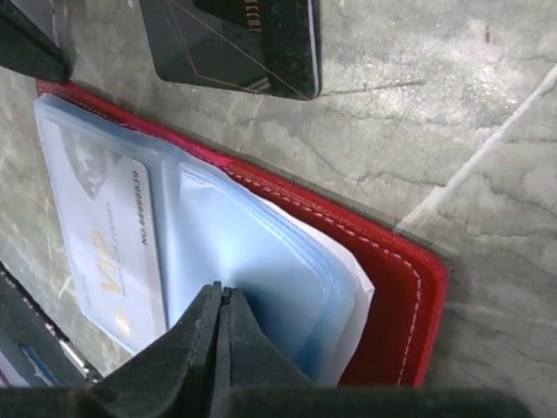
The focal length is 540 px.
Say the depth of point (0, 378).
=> about 19.1 inches
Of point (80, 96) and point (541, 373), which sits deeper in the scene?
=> point (80, 96)
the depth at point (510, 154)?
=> about 3.4 inches
